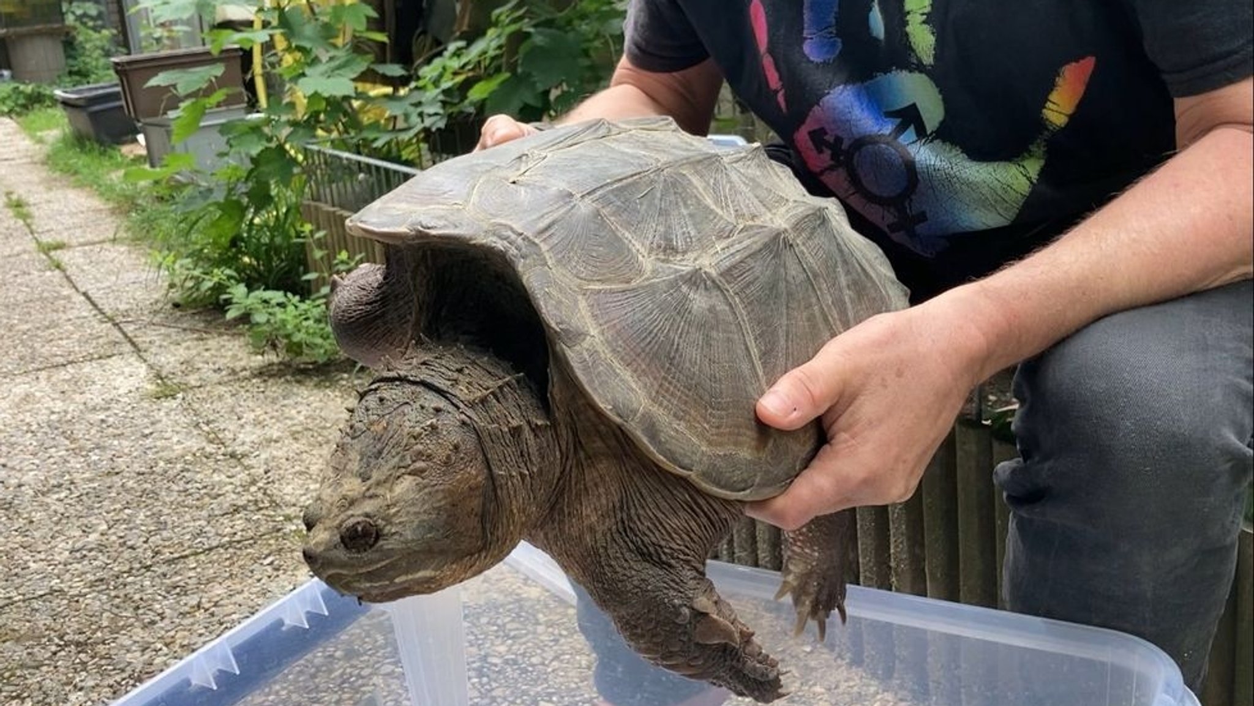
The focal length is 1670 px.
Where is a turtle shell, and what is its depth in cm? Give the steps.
Location: (660, 280)
Opposite edges: (441, 163), (806, 359)
Apparent size = sqrt((806 - 441)^2 + (359 - 163)^2) = 414 px
Physical size ≈ 25.0 cm
Distance = focal length * physical size / apparent size = 1670 * 25.0 / 414 = 100.8 cm
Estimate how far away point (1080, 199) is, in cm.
108.4
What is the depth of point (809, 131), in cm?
118.4
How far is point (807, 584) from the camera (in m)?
1.167
